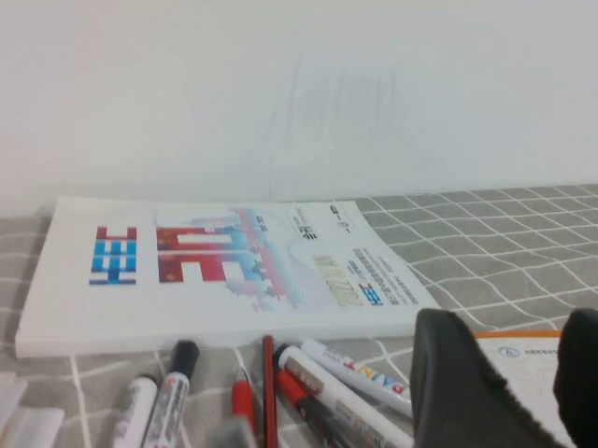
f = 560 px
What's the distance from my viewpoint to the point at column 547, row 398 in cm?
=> 10.4 cm.
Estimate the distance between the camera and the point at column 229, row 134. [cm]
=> 58.1 cm.
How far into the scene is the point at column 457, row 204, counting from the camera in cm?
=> 66.2 cm.
